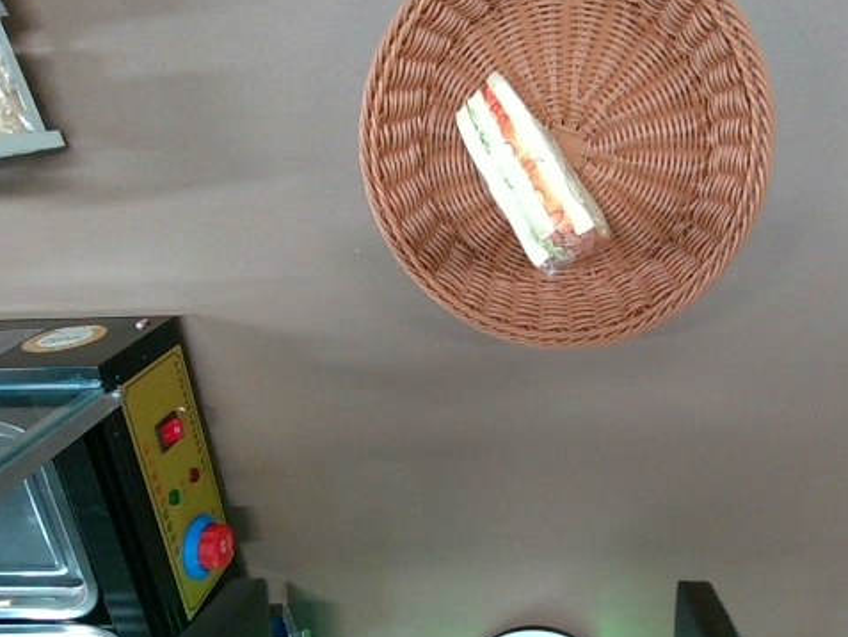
- Along the approach vector, what's the offset from the TCP to the sandwich, in centimetres?
- It's 32.2 cm.
- how much do i slide the jaws over and up or down so they're lined up on the basket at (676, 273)
(Unit: centimetres)
- Move 13.0 cm right and 6.4 cm up to align with the basket.
- From the jaws, how far left or right is the sandwich, in centimetres?
- 1.4 cm right, roughly.
- How far in front of the end effector tip, along its axis, is the basket, in centimetres?
- The basket is 39.4 cm ahead.
- Find the gripper-frame vertical offset from the pointing axis to the sandwich. (Unit: centimetres)
- About 13.2 cm up.
